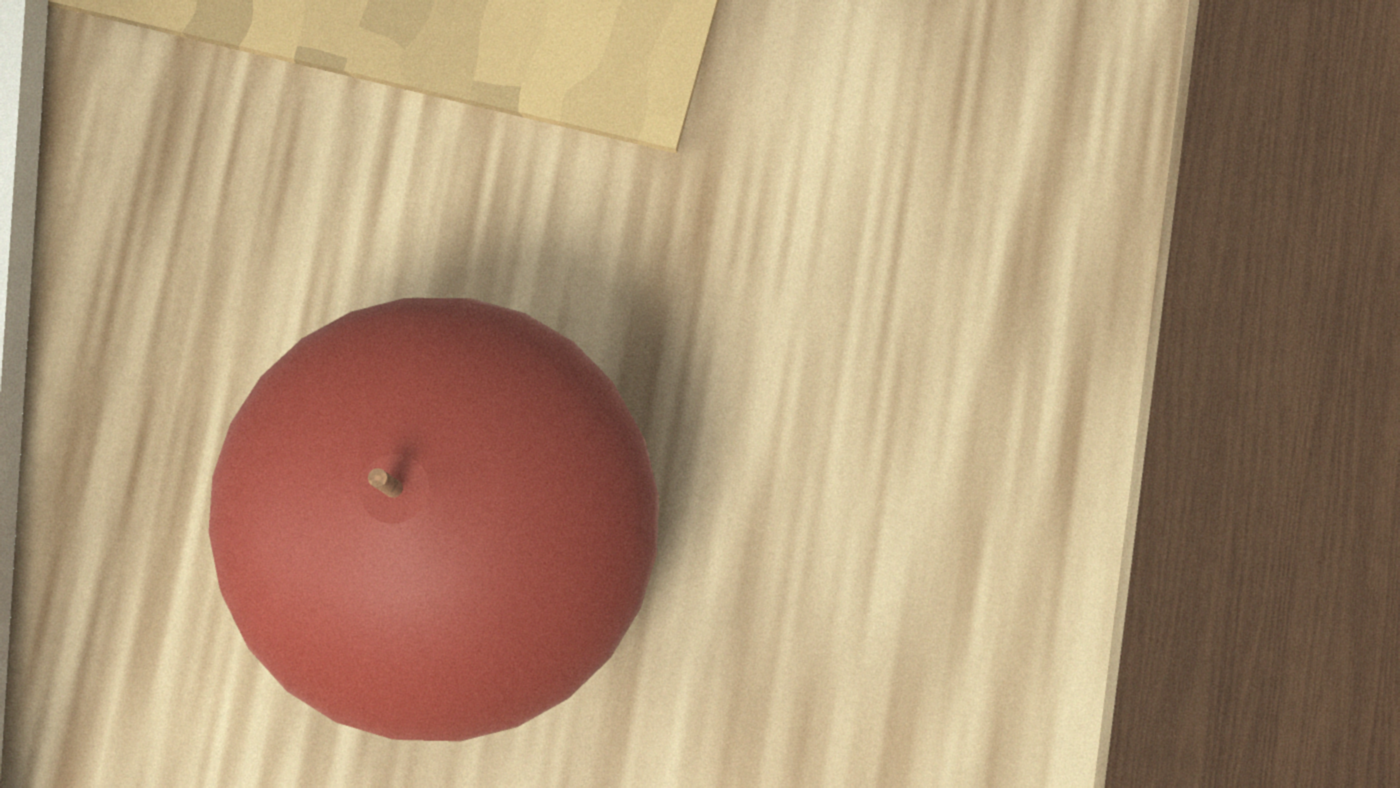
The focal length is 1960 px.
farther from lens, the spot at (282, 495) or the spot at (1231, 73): the spot at (1231, 73)
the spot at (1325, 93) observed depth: 1.307 metres
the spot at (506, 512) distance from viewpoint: 0.269 metres
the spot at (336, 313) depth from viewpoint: 0.338 metres
